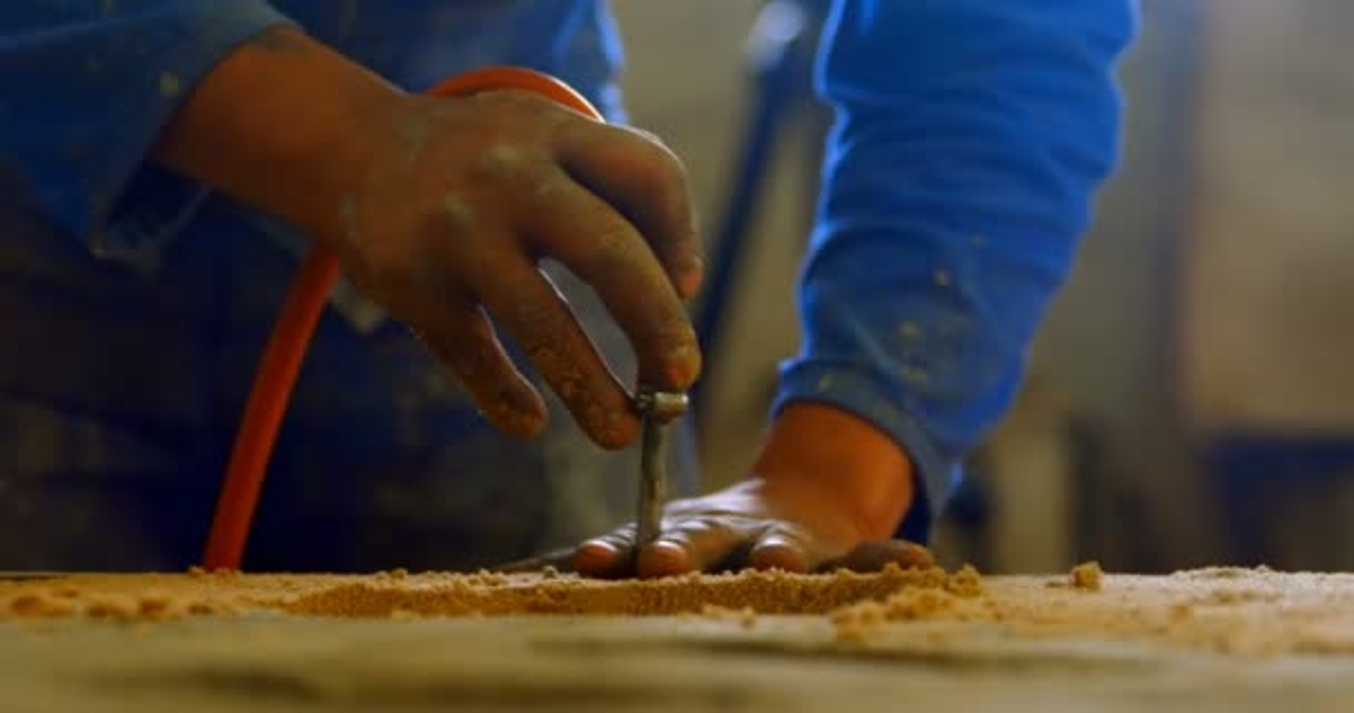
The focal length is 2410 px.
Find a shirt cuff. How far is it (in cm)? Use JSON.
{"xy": [882, 417], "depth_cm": 99.0}
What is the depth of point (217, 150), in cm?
78.7
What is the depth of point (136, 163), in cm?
79.0
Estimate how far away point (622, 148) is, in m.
0.73
